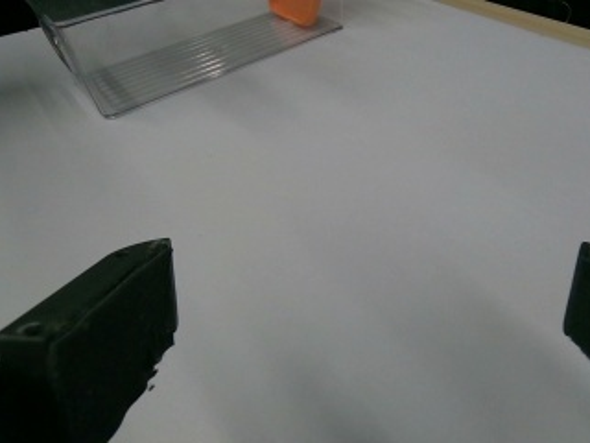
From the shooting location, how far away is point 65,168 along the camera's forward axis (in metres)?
0.296

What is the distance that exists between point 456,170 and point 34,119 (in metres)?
0.339

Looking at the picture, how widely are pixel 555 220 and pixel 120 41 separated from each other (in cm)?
34.3

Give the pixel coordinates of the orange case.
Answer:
(297, 10)

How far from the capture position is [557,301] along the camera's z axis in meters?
0.176

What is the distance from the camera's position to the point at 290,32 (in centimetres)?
41.2

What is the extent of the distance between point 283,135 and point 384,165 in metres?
0.080

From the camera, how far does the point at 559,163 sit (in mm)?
238

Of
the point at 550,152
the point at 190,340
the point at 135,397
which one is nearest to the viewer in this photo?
the point at 135,397

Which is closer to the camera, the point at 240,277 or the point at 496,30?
the point at 240,277

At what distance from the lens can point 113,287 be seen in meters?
0.071

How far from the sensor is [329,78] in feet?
1.122

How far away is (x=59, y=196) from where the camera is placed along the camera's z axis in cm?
27.6

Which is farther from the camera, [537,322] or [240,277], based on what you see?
[240,277]

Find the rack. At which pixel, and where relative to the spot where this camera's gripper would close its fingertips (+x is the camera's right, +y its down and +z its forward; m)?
(188,56), offset (-0.118, -0.163, 0.277)

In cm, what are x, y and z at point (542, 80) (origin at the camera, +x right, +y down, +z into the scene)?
(20.1, -11.4, 30.6)

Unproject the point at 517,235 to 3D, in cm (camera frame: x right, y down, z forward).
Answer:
(11.9, 0.7, 20.5)

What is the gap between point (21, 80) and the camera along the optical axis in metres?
0.406

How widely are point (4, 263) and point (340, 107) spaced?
9.37 inches
